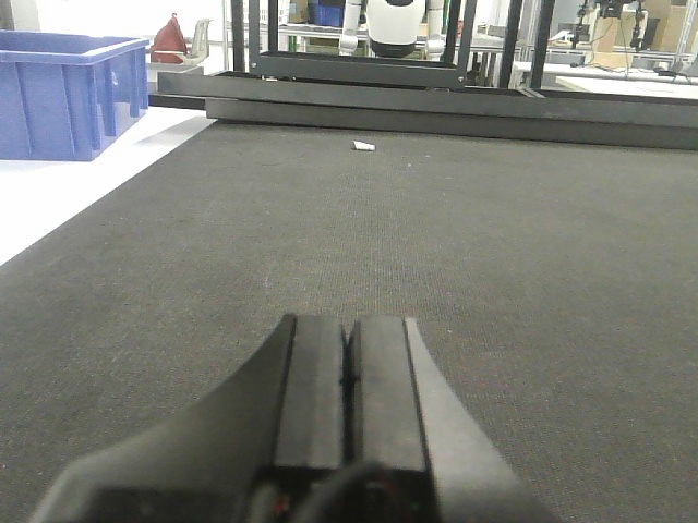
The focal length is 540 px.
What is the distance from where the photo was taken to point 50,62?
0.77m

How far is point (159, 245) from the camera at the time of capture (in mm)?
493

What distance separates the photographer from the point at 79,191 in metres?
0.73

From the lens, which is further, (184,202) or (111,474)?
(184,202)

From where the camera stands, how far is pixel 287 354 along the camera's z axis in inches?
3.79

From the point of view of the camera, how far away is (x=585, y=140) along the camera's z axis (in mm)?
969

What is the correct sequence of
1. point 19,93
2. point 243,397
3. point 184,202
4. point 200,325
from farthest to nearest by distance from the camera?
point 19,93
point 184,202
point 200,325
point 243,397

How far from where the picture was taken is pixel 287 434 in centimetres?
7.5

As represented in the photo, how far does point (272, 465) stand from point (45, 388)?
11.40 inches

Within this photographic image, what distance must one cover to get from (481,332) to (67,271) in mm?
328

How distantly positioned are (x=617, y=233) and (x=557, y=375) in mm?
303

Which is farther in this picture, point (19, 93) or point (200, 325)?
point (19, 93)

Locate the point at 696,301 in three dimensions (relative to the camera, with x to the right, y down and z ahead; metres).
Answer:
(0.298, 0.053, 0.448)

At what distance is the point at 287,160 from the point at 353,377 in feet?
2.35

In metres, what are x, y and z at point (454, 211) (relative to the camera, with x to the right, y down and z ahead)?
(0.135, -0.029, 0.614)

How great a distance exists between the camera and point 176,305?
1.299 ft

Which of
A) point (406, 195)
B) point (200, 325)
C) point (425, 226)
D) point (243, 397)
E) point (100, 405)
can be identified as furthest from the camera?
point (406, 195)

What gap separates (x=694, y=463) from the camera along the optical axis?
28.0 cm

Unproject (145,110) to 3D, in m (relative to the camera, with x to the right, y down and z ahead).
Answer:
(-0.415, -0.276, 1.179)

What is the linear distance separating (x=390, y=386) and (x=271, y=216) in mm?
496

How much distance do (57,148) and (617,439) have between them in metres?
0.84

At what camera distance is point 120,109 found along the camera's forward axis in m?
1.01
